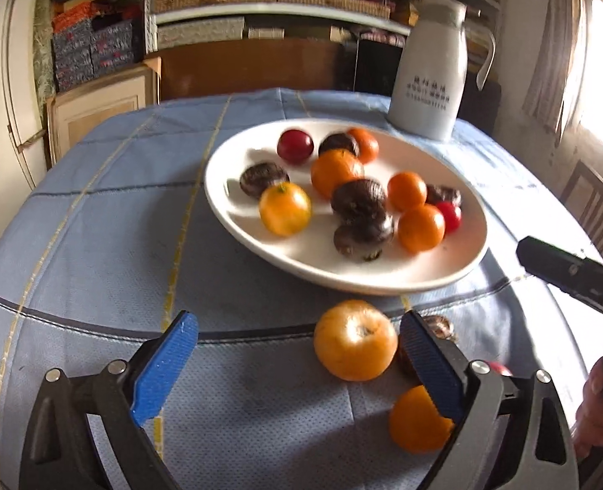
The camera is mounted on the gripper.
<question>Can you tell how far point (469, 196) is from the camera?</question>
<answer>The depth is 21.8 centimetres.</answer>
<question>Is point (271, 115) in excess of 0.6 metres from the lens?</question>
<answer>no</answer>
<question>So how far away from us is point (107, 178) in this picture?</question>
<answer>24.8 centimetres or so.</answer>
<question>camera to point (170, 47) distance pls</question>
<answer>78.5 centimetres or so.</answer>
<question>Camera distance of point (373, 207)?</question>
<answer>Depth: 17.1 centimetres.</answer>
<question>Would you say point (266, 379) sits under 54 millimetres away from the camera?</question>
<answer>no</answer>
